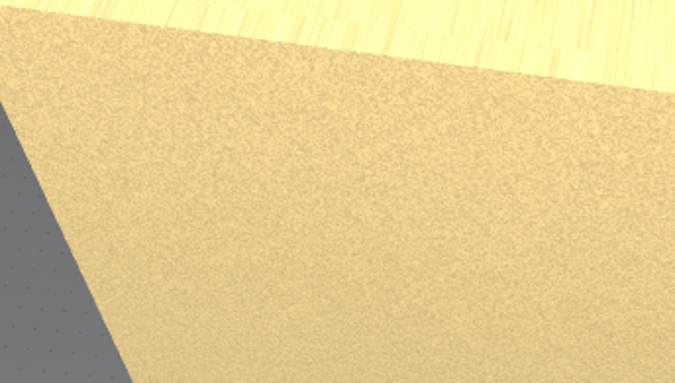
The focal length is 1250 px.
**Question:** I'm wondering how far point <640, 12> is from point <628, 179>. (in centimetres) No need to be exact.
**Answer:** 4cm

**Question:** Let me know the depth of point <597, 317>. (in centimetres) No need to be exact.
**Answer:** 38cm

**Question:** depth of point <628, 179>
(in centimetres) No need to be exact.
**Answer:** 32cm

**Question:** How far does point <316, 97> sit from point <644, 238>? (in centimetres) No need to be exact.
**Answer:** 10cm

